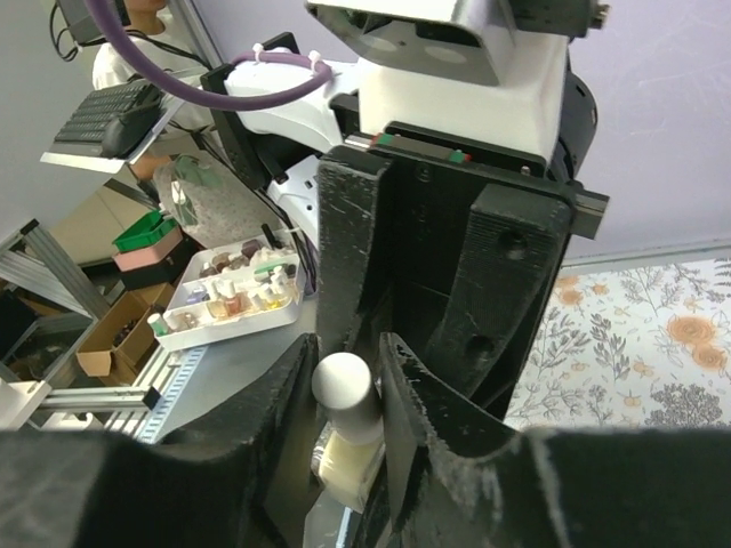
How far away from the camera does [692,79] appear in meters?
0.596

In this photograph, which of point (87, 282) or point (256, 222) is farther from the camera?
point (87, 282)

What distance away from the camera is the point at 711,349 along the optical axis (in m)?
0.541

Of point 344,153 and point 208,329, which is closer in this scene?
point 344,153

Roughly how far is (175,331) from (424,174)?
80.5cm

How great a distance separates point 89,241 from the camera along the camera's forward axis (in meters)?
2.525

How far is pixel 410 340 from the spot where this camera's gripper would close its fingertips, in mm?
45

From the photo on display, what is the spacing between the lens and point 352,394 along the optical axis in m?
0.123

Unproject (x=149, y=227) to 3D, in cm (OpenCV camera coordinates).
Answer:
(-106.3, -22.7, 238.7)

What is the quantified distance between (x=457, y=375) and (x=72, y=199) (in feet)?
8.130

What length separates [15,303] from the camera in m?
2.407

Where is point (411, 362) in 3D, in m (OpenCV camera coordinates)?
(0.011, 0.021, 0.115)

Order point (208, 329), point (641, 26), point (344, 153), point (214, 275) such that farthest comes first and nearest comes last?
point (214, 275) > point (208, 329) > point (641, 26) > point (344, 153)

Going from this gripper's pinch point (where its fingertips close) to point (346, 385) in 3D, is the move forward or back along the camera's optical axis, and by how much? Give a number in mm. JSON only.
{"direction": "back", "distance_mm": 25}

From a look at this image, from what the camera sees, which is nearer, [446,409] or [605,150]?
[446,409]

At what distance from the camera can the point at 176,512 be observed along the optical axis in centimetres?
3.8

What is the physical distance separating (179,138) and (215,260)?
283 mm

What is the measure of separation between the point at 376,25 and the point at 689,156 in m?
0.691

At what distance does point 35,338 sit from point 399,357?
117.79 inches

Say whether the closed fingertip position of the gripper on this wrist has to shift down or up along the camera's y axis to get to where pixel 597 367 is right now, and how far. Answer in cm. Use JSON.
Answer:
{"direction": "down", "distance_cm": 8.7}

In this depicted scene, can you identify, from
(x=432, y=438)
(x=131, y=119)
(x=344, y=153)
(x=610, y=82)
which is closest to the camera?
(x=432, y=438)

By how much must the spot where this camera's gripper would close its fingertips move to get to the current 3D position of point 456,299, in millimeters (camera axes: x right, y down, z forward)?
(31, -13, -9)

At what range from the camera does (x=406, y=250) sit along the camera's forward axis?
0.165 m

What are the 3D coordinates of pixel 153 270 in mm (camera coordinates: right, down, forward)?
(-991, -19, 2273)

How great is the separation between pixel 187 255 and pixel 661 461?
2537 millimetres

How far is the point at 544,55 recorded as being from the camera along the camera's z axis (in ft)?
0.407

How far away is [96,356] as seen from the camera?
2.024m
